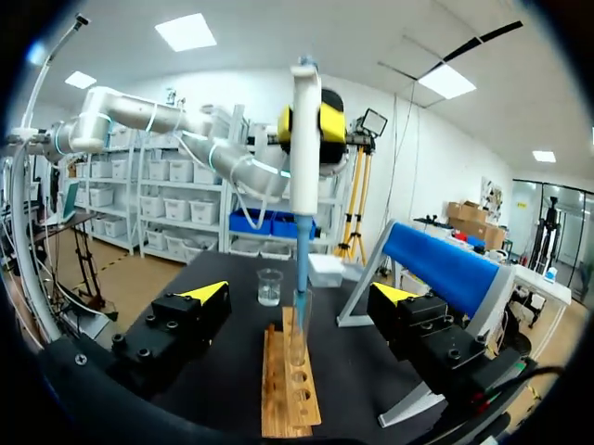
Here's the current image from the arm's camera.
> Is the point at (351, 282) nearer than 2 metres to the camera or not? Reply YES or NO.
YES.
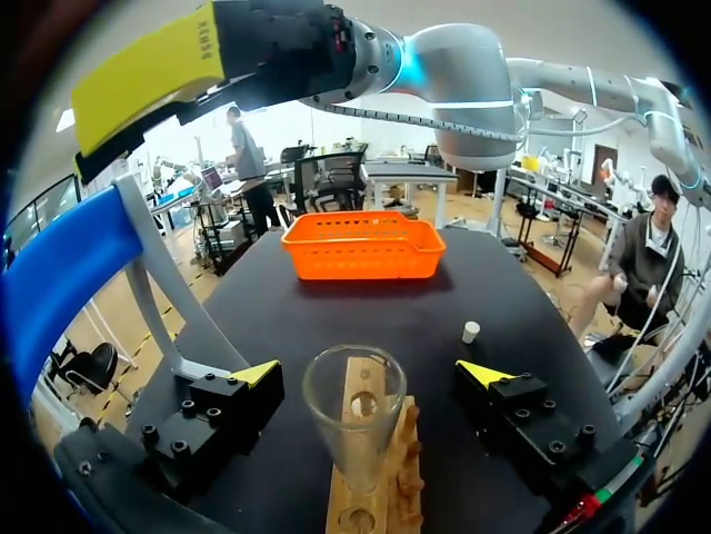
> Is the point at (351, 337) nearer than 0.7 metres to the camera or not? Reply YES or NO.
YES.
